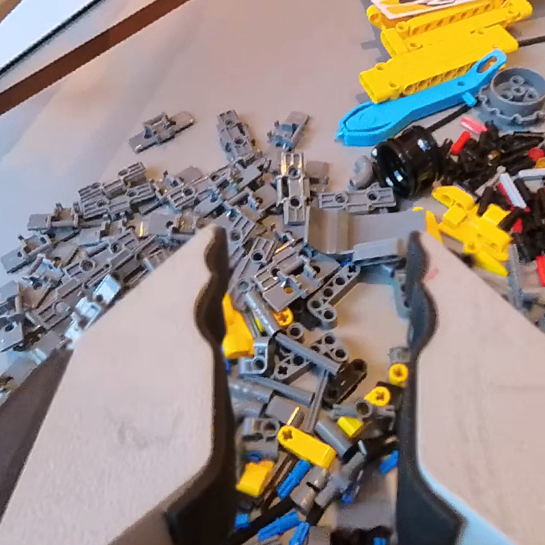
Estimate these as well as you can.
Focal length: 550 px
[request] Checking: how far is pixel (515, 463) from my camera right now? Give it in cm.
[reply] Around 7.0 cm.
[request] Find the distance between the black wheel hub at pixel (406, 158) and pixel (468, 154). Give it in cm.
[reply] Around 4.6 cm.
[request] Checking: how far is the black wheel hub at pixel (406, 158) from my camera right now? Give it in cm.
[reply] The black wheel hub at pixel (406, 158) sits about 25.6 cm away.
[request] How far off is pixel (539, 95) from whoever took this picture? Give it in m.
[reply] Roughly 0.292 m.
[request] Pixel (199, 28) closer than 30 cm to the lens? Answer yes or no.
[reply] No.
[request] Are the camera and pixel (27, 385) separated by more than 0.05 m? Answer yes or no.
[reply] Yes.
